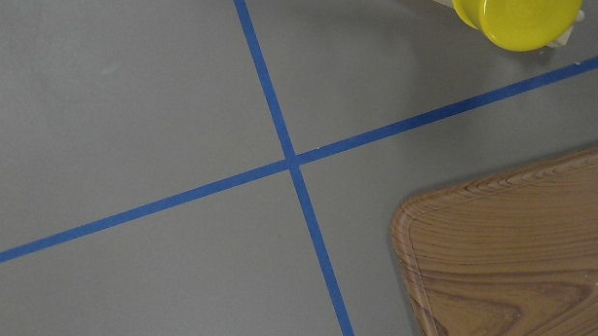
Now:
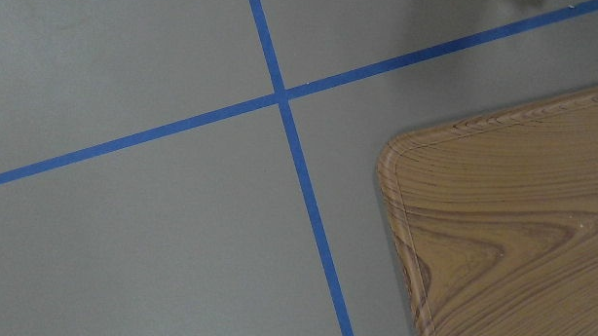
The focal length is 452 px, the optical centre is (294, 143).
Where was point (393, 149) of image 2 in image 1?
[406, 213]
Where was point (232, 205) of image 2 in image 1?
[248, 272]
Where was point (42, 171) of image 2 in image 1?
[60, 243]
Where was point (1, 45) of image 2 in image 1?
[15, 120]
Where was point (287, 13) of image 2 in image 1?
[294, 80]
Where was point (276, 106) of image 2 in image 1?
[287, 172]
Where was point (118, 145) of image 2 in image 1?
[133, 215]
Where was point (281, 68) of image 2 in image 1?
[291, 134]
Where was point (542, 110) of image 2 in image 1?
[553, 170]
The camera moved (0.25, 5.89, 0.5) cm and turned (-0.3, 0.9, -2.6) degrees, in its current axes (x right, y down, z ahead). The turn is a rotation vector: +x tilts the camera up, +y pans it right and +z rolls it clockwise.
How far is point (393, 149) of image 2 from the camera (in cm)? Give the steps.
In image 1: (406, 213)
Lens distortion: small
Without the rotation = (406, 213) rotated by (0.3, -0.9, 2.6) degrees = (395, 215)
Disparity in y = 215 - 149 = 66 px
Pixels from centre = 215 - 143 = 72 px
Depth = (focal length * move down - pixels from centre * move ahead) / disparity = (452 * 5.89 - 72 * 0.5) / 66 = (2662.28 - 36) / 66 = 2626.28 / 66 = 39.8 cm
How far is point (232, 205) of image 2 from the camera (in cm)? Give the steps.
In image 1: (248, 272)
Lens distortion: small
Without the rotation = (248, 272) rotated by (0.3, -0.9, 2.6) degrees = (235, 267)
Disparity in y = 267 - 205 = 62 px
Pixels from centre = 267 - 143 = 124 px
Depth = (focal length * move down - pixels from centre * move ahead) / disparity = (452 * 5.89 - 124 * 0.5) / 62 = (2662.28 - 62) / 62 = 2600.28 / 62 = 41.9 cm
